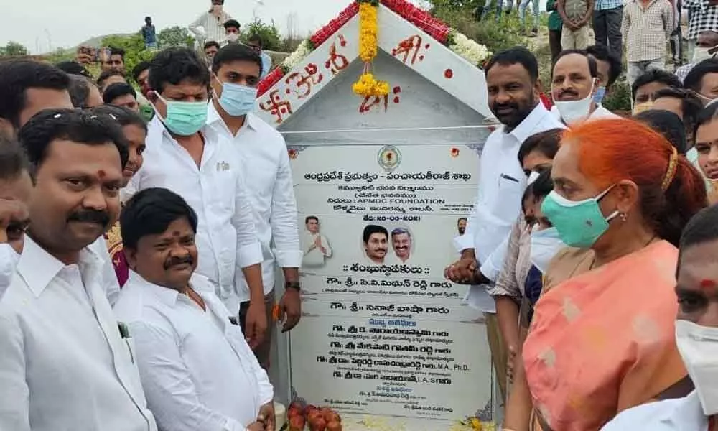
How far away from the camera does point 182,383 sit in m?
2.32

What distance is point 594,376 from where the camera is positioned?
5.78 ft

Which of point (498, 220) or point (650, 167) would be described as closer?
point (650, 167)

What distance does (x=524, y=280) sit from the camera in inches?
118

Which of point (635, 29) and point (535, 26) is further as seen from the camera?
point (535, 26)

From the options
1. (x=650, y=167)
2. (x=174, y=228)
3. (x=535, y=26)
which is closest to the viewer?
(x=650, y=167)

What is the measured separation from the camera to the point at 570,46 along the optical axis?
920cm

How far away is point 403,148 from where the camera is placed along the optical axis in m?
4.24

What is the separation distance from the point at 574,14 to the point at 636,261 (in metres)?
7.70

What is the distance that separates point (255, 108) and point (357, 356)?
66.8 inches

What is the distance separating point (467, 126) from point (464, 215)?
0.53 metres

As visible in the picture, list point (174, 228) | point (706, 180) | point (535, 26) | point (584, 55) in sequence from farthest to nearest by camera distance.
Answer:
point (535, 26), point (584, 55), point (706, 180), point (174, 228)

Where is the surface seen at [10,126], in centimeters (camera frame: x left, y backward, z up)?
(124, -249, 32)

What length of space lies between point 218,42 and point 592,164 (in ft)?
31.8

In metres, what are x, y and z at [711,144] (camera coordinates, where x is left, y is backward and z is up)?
(-1.52, -3.02, 0.31)

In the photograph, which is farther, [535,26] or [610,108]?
[535,26]

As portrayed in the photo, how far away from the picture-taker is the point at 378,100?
4246 millimetres

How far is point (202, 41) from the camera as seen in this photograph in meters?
12.2

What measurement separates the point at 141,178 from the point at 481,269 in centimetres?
176

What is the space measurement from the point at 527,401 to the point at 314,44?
109 inches

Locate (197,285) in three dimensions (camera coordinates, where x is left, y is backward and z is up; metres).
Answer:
(0.64, -2.78, -0.28)

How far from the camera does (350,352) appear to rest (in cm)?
447

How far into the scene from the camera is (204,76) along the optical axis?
11.6 ft
